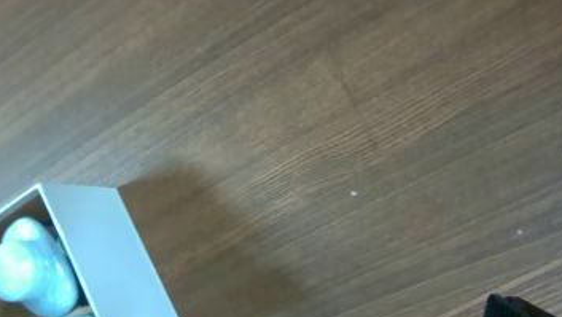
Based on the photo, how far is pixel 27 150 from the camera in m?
0.507

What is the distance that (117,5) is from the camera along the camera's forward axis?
0.495m

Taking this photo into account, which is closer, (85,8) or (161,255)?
(161,255)

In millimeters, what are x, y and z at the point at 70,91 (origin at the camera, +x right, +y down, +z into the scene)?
(-210, -67, 500)

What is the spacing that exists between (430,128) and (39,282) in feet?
1.012

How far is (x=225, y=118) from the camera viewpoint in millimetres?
452

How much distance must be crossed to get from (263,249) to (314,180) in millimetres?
71

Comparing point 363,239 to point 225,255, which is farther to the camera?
point 225,255

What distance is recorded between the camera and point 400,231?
405 millimetres

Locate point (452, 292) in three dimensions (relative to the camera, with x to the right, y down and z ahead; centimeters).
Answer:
(12.5, 9.7, 39.2)

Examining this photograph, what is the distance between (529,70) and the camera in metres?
0.391

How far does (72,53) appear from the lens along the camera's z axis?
19.82 inches

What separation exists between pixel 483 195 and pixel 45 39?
43.9 cm

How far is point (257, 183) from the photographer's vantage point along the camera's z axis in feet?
1.440

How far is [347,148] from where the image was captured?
1.383 ft

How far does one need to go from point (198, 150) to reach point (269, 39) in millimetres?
117

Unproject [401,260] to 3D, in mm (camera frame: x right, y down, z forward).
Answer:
(91, 77, 403)

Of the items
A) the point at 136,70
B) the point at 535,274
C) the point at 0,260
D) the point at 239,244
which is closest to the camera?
the point at 0,260

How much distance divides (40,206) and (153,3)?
21.7 cm

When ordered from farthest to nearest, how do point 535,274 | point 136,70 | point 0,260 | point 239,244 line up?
point 136,70 > point 239,244 > point 535,274 > point 0,260

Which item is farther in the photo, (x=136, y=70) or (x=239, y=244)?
(x=136, y=70)

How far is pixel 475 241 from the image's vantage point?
15.38 inches

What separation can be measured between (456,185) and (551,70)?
0.356ft
